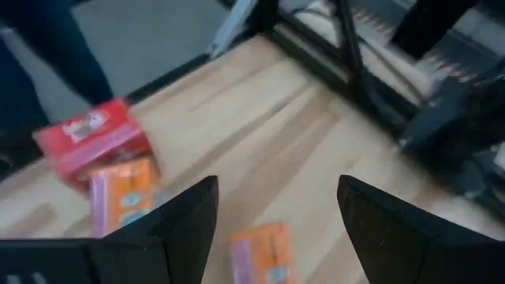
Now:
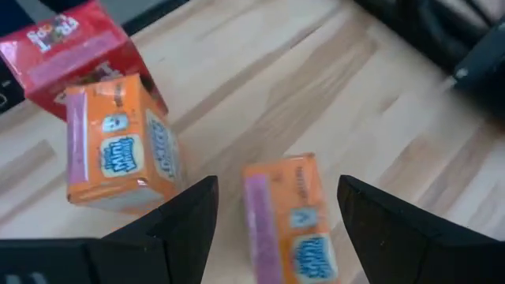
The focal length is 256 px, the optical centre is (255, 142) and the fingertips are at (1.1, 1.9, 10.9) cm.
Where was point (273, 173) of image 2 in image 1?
[253, 238]
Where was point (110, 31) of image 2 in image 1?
[128, 124]
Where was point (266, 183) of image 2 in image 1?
[247, 247]
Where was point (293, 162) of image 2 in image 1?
[268, 231]
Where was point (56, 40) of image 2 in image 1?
[85, 133]
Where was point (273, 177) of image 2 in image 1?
[253, 242]
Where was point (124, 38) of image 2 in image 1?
[139, 128]
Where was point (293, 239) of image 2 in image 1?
out of view
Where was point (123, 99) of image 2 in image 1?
[137, 180]
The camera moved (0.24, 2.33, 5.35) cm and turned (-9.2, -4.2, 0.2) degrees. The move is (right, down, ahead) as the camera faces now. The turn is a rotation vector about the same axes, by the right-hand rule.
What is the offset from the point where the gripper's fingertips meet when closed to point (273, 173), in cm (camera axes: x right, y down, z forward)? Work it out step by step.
In image 1: (253, 238)
Lens distortion: small
With the camera's turn undone = (253, 238) rotated by (9.2, 4.2, -0.2) degrees = (272, 194)
Parallax in y = 194 - 173 = 21 px
Pixels from centre = 194 - 142 = 52 px
Depth = (focal length * move down - pixels from centre * move ahead) / parallax = (256 * 2.33 - 52 * 5.35) / 21 = (596.48 - 278.2) / 21 = 318.28 / 21 = 15.2 cm
Right of the camera = (x - centre x) * depth / focal length = (273 - 255) * 15.2 / 256 = 1.1 cm
Down from the camera = (y - centre y) * depth / focal length = (173 - 142) * 15.2 / 256 = 1.8 cm
Offset = (right, down, depth) - fingertips = (1.1, 1.8, 15.2) - (1.1, 1.9, 10.9) = (0.0, -0.1, 4.3) cm
Would closing now pinch that exact spot? no
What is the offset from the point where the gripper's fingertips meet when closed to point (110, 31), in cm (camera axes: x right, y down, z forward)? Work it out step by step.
In image 1: (128, 124)
Lens distortion: small
With the camera's turn undone = (128, 124) rotated by (9.2, 4.2, -0.2) degrees = (148, 84)
Parallax in y = 84 - 31 = 53 px
Pixels from centre = 84 - 142 = -58 px
Depth = (focal length * move down - pixels from centre * move ahead) / parallax = (256 * 2.33 - (-58) * 5.35) / 53 = (596.48 - (-310.3)) / 53 = 906.78 / 53 = 17.1 cm
Right of the camera = (x - centre x) * depth / focal length = (110 - 255) * 17.1 / 256 = -9.7 cm
Down from the camera = (y - centre y) * depth / focal length = (31 - 142) * 17.1 / 256 = -7.4 cm
Offset = (right, down, depth) - fingertips = (-9.7, -7.4, 17.1) - (1.1, 1.9, 10.9) = (-10.8, -9.3, 6.2) cm
Would closing now pinch that exact spot? no
